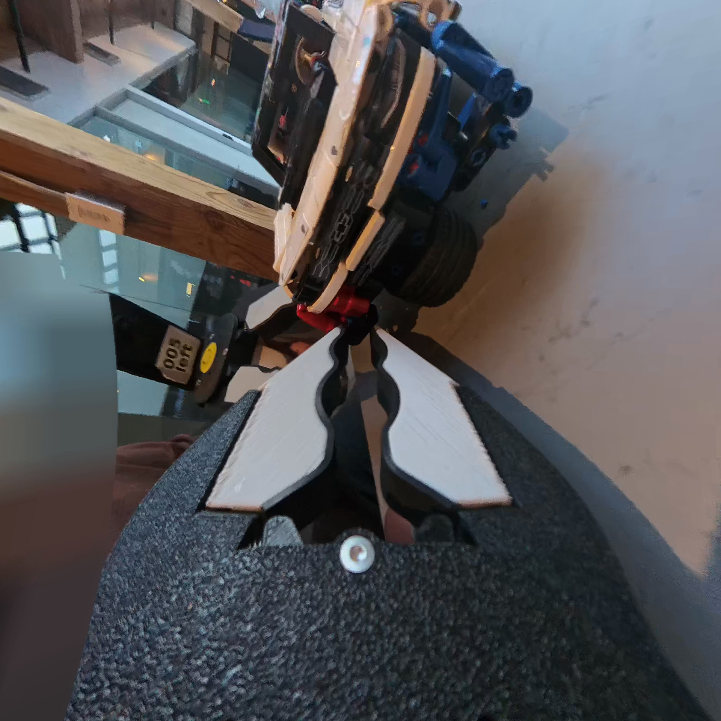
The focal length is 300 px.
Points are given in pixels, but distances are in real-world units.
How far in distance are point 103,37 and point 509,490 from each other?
768.1 centimetres

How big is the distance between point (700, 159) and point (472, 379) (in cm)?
8.1

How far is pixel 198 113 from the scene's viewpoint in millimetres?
4713

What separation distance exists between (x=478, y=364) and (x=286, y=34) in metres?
0.192

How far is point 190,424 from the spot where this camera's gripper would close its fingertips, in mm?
1921

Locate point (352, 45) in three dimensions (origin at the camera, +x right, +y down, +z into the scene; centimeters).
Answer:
(-0.3, -10.8, 10.4)

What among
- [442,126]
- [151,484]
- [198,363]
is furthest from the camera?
[151,484]

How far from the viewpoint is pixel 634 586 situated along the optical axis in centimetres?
6.8

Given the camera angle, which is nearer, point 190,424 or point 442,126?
point 442,126

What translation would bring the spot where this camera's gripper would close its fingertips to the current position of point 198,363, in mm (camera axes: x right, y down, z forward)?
(-132, 16, 95)

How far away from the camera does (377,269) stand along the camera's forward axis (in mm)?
131

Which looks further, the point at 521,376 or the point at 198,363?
the point at 198,363

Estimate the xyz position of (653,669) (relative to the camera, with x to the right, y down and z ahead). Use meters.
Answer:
(0.041, 0.044, 0.043)

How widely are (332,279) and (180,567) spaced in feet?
0.341

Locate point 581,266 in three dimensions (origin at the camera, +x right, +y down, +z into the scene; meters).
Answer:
(0.067, -0.028, 0.091)

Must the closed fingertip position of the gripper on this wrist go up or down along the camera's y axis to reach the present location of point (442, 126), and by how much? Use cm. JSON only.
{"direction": "up", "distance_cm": 5.9}

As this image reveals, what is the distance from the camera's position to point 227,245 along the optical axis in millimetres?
961

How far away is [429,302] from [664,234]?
79mm

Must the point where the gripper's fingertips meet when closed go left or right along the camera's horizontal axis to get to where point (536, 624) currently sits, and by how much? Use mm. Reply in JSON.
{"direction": "right", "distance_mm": 26}

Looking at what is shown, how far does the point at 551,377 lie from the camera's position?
93 millimetres

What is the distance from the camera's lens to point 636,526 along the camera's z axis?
0.070m

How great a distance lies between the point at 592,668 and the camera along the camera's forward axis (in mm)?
40

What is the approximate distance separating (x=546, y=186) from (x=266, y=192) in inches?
202.54

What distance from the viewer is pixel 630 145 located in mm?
86

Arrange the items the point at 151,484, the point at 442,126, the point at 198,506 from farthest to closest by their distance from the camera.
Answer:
the point at 151,484 → the point at 442,126 → the point at 198,506

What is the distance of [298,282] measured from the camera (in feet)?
0.484

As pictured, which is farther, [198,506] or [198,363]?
[198,363]
